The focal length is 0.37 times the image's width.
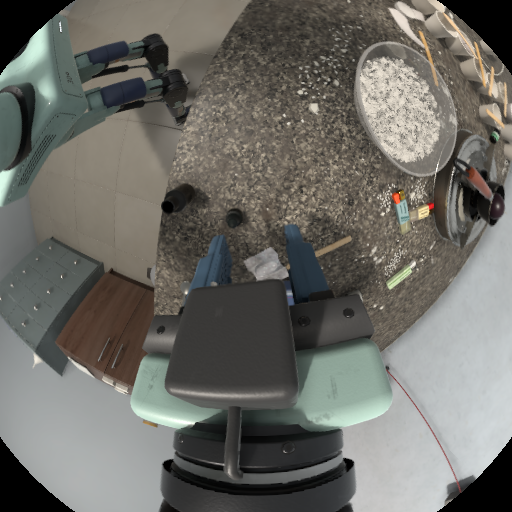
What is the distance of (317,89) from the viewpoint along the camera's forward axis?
0.157 metres

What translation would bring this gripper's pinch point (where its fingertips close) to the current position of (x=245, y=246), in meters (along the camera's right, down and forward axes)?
(-0.016, -0.004, 0.121)

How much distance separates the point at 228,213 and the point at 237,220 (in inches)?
0.70

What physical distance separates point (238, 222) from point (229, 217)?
0.014 meters

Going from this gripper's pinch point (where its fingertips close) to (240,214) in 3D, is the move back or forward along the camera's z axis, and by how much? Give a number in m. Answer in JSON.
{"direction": "forward", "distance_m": 0.079}

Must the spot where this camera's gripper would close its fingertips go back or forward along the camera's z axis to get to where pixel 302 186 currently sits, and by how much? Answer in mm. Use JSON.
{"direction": "forward", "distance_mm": 71}

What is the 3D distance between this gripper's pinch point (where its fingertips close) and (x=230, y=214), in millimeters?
95

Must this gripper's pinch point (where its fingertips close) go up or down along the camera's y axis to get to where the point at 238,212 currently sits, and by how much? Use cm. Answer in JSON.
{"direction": "up", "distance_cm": 4.5}

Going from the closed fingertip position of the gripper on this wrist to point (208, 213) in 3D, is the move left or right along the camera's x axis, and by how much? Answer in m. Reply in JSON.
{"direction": "left", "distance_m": 0.066}

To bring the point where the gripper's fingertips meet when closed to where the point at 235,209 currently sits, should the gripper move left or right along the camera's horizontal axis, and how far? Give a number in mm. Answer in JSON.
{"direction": "left", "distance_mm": 28}

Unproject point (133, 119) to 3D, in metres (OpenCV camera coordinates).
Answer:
(-0.680, -0.758, 0.697)

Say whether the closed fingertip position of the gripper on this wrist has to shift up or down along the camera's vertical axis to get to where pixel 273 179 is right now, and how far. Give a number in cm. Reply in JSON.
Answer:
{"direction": "up", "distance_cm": 8.6}

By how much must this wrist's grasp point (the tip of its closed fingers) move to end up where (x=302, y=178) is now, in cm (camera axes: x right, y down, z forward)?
(5.9, -8.9, 6.5)

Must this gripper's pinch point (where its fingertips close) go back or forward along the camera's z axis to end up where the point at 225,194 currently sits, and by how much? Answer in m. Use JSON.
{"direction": "forward", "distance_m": 0.078}

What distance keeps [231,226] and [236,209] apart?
3.1 centimetres

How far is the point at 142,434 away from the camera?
688mm

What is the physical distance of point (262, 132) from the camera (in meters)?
0.192

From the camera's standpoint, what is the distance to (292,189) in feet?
0.760

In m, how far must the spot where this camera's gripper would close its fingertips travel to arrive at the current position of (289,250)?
0.044

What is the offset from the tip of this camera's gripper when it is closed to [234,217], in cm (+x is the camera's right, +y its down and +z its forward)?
(-2.7, -3.7, 7.1)
